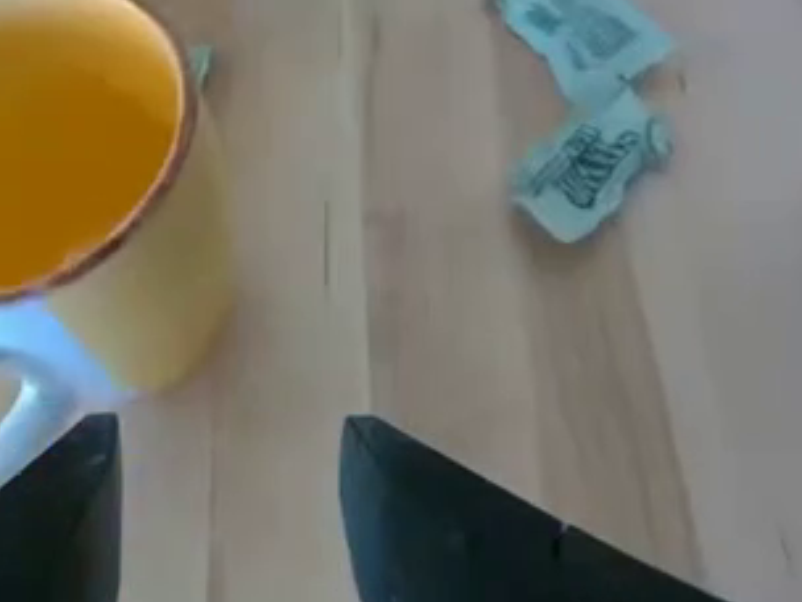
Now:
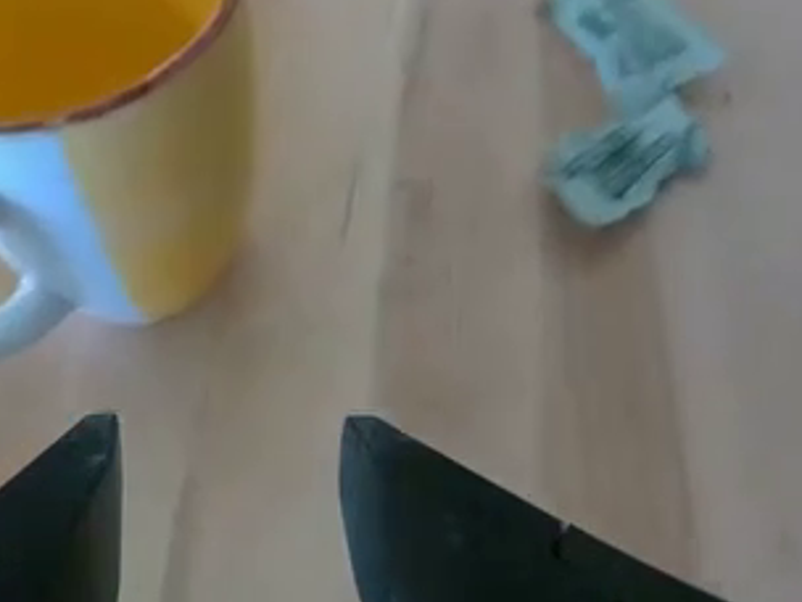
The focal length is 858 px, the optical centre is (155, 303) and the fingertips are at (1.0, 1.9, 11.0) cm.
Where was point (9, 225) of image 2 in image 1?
[3, 360]
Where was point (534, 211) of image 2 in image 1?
[506, 228]
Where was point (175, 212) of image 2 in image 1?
[162, 319]
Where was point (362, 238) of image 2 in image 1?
[345, 284]
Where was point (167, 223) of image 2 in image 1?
[156, 329]
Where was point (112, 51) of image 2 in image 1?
[79, 167]
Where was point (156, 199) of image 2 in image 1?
[143, 317]
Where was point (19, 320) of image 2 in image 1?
[27, 431]
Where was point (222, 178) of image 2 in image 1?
[203, 276]
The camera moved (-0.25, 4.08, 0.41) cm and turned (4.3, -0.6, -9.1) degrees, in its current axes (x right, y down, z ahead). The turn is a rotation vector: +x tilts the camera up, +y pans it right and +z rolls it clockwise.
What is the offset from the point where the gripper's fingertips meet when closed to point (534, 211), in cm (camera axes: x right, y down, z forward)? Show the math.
Same point in image 1: (506, 228)
Lens distortion: small
With the camera's turn undone = (506, 228) rotated by (-4.3, 0.6, 9.1) degrees = (518, 349)
Shift in y = 349 - 211 = 138 px
Pixels from centre = 349 - 303 = 46 px
Depth = (focal length * move down - pixels from centre * move ahead) / shift = (858 * 4.08 - 46 * 0.41) / 138 = (3500.64 - 18.86) / 138 = 3481.78 / 138 = 25.2 cm
Right of the camera = (x - centre x) * depth / focal length = (534 - 155) * 25.2 / 858 = 11.1 cm
Down from the camera = (y - centre y) * depth / focal length = (211 - 303) * 25.2 / 858 = -2.7 cm
From the fingertips = (right, down, depth) - fingertips = (11.1, -2.7, 25.2) - (1.0, 1.9, 11.0) = (10.1, -4.6, 14.2) cm
If I closed now, would that point be between the fingertips? no
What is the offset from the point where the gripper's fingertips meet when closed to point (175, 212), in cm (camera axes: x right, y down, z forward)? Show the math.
Same point in image 1: (162, 319)
Lens distortion: small
With the camera's turn undone = (162, 319) rotated by (-4.3, 0.6, 9.1) degrees = (163, 385)
Shift in y = 385 - 212 = 173 px
Pixels from centre = 385 - 303 = 82 px
Depth = (focal length * move down - pixels from centre * move ahead) / shift = (858 * 4.08 - 82 * 0.41) / 173 = (3500.64 - 33.62) / 173 = 3467.02 / 173 = 20.0 cm
Right of the camera = (x - centre x) * depth / focal length = (175 - 155) * 20.0 / 858 = 0.5 cm
Down from the camera = (y - centre y) * depth / focal length = (212 - 303) * 20.0 / 858 = -2.1 cm
From the fingertips = (right, down, depth) - fingertips = (0.5, -2.1, 20.0) - (1.0, 1.9, 11.0) = (-0.5, -4.0, 9.0) cm
If I closed now, would that point be between the fingertips? no
